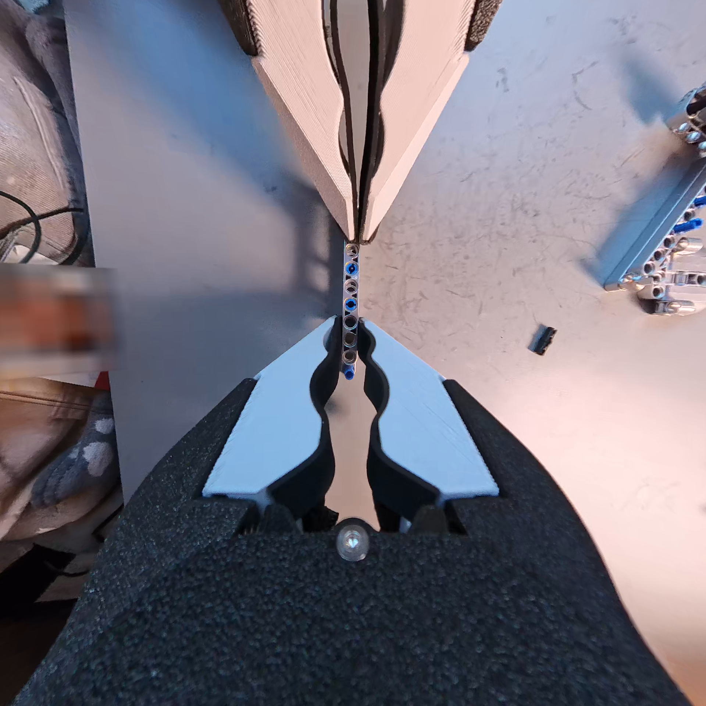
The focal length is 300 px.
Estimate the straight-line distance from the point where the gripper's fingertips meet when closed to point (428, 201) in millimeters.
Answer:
77

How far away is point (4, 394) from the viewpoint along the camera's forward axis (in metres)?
0.144

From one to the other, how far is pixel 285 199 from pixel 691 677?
1.255 feet

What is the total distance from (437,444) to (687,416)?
20.3cm

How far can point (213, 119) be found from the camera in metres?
0.148

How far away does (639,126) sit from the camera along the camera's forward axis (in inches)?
6.26

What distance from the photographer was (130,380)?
0.156m

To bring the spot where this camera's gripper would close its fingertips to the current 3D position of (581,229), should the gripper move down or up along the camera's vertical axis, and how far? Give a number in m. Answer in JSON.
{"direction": "up", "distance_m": 0.053}

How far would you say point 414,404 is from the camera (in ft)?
0.285

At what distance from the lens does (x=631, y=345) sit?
16.9 centimetres

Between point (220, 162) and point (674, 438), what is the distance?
0.976 feet

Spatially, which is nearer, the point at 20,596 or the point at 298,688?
the point at 298,688

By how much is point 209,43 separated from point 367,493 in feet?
0.804

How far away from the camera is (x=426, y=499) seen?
6.4 centimetres

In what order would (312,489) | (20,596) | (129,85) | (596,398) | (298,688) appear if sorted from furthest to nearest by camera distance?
(20,596) → (596,398) → (129,85) → (312,489) → (298,688)

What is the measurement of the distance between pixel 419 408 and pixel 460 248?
11.2 centimetres

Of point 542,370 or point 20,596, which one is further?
point 20,596

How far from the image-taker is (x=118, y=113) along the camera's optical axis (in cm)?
14.5

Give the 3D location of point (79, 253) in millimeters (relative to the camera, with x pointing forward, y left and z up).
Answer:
(152, 140, 51)

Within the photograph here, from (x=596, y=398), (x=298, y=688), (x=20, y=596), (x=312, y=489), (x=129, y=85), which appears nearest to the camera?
(x=298, y=688)

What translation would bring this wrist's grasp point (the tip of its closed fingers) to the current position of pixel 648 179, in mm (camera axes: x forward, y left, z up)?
(9, -161, 80)

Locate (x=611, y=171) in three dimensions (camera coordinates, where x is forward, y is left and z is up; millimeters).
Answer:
(160, -140, 98)

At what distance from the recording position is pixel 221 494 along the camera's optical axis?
6.4cm

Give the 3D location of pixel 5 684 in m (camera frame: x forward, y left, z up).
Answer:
(0.199, 0.233, -0.222)

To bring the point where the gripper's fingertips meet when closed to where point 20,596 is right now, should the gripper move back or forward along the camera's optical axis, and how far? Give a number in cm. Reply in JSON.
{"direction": "forward", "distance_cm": 7.5}

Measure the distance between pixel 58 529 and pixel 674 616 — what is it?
41.5cm

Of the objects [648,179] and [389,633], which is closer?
[389,633]
